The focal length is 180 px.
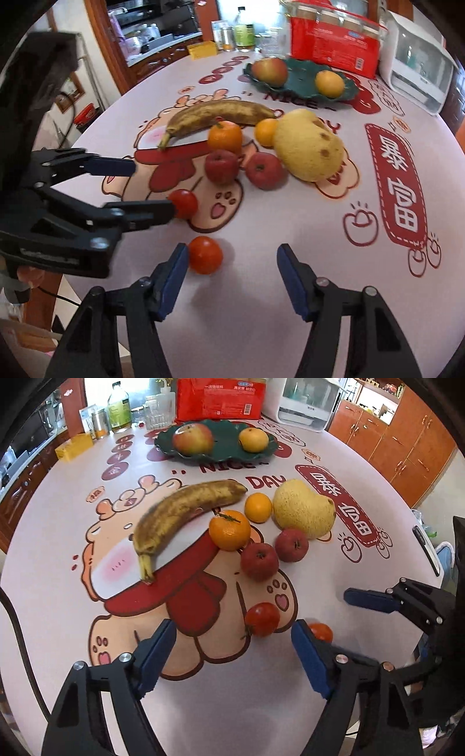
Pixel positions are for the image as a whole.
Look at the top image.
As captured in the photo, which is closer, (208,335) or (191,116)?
(208,335)

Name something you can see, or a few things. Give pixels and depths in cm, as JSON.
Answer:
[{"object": "small red tomato", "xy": [184, 204], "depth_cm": 14.9}]

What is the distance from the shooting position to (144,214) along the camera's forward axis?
102 millimetres

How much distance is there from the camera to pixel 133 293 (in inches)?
2.47

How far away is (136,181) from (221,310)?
0.577 feet

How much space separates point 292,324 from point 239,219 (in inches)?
4.02

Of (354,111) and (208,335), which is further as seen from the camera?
(354,111)

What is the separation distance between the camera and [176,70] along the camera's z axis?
44.0 centimetres

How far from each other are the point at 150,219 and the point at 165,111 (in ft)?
0.856

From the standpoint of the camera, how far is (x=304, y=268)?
0.279 feet

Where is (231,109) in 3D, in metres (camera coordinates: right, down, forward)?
(-0.002, -0.113, 0.203)

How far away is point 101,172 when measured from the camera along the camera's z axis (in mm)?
137

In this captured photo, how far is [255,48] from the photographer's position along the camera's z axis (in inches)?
18.98

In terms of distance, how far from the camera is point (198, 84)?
0.332m

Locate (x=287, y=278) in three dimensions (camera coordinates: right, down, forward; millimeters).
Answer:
(31, 45, 90)

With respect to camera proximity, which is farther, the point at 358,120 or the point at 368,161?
the point at 358,120

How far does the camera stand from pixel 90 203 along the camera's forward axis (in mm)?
195

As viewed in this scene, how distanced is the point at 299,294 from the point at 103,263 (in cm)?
9.0
